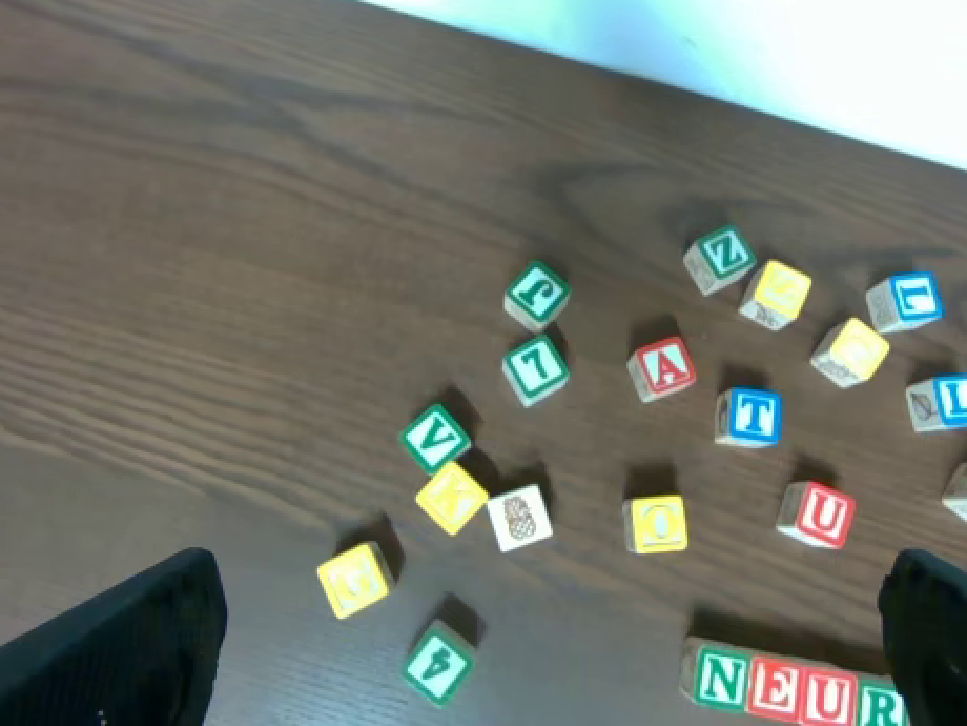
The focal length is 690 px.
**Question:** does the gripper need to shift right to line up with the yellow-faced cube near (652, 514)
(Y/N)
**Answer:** Y

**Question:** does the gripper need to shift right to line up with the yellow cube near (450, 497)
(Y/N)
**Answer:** N

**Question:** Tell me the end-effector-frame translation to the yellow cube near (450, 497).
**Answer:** left 5.4cm, down 17.1cm, forward 23.5cm

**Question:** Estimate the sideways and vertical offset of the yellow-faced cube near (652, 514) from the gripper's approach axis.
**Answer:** right 6.0cm, down 18.3cm

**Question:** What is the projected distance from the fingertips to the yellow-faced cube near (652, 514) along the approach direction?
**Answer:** about 23.6cm

